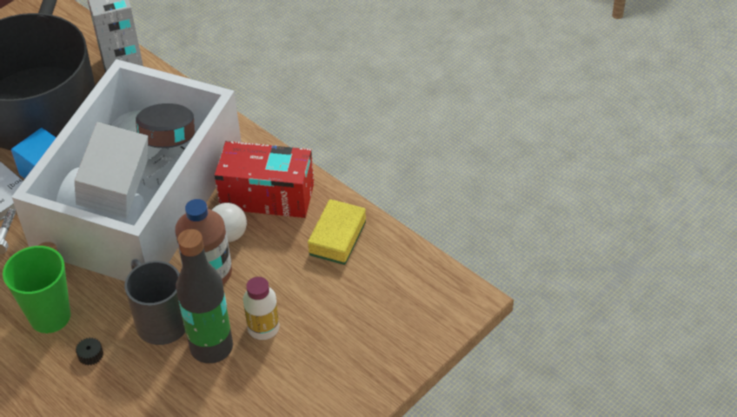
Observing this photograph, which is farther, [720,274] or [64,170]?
[720,274]

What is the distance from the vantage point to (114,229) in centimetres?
177.5

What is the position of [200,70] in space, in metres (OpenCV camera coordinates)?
(-0.410, -0.336, 3.176)

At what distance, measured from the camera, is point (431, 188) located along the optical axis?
9.536 ft

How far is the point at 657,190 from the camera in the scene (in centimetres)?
288.7

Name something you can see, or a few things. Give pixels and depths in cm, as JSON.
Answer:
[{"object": "bottle", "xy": [261, 309], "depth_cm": 174.3}, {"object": "bolt", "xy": [5, 230], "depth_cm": 190.9}]

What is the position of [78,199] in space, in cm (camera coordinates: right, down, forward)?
(-40.6, -1.3, 182.7)

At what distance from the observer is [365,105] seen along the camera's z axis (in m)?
3.084

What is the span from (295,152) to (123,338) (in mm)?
368

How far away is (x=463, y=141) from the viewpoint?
300.0cm

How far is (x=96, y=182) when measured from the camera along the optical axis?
5.856 feet

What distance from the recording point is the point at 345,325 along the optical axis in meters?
1.806

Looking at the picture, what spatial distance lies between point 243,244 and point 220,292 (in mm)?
232

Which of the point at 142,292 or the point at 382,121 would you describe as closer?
the point at 142,292

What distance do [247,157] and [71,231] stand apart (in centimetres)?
27.5

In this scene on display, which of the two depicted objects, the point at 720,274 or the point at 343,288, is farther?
the point at 720,274

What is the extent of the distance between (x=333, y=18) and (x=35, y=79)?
1.267 meters

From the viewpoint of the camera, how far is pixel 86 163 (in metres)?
1.796
